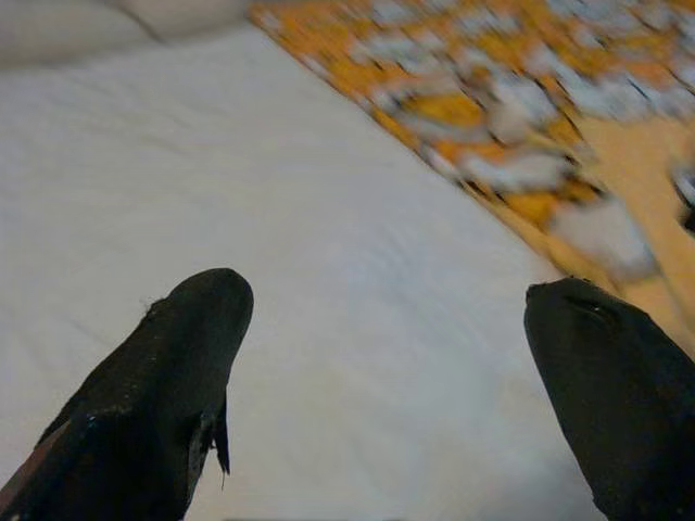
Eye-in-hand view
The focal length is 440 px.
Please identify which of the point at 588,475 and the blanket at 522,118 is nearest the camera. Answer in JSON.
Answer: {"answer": "point at 588,475"}
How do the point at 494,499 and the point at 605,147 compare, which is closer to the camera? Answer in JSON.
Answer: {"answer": "point at 494,499"}
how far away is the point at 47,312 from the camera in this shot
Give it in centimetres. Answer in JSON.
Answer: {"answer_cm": 38.9}
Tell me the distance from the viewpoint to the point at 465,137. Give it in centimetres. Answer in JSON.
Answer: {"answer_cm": 54.4}
